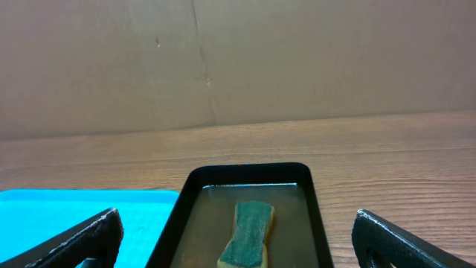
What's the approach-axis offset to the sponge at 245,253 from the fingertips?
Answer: Around 0.110 meters forward.
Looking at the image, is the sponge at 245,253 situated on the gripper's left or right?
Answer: From what I can see, right.
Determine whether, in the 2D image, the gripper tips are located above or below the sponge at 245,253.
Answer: The gripper tips appear above the sponge at 245,253 in the 2D image.
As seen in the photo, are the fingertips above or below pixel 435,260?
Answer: The fingertips appear above pixel 435,260 in the photo.
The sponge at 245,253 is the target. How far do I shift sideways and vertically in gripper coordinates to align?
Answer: It's 0.010 meters right and 0.154 meters down in the gripper's frame.
